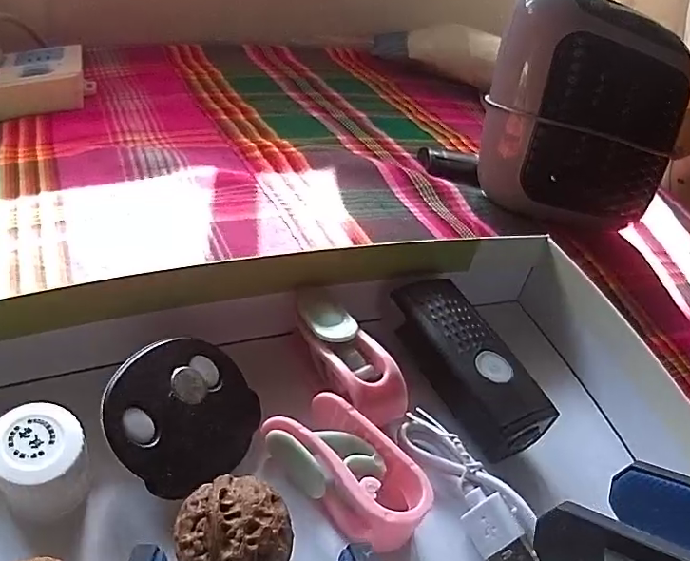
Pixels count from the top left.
Q: What distance separates the spot at x=239, y=235 from the camera?
A: 24.9 cm
Q: From where the camera is, is the spot at x=63, y=353 the more distant one compared to the white jar seen at x=39, y=460?
A: Yes
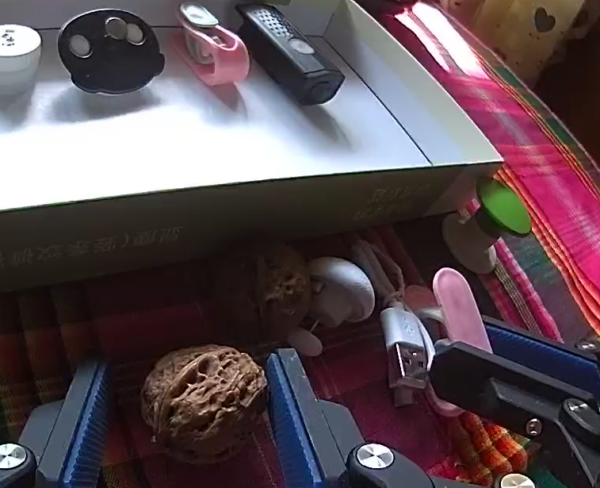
Q: What distance separates the spot at x=177, y=5 from the camera?
A: 22.6 cm
Q: From where the camera is, is the spot at x=497, y=420 the more distant one compared to the spot at x=235, y=132?
A: No
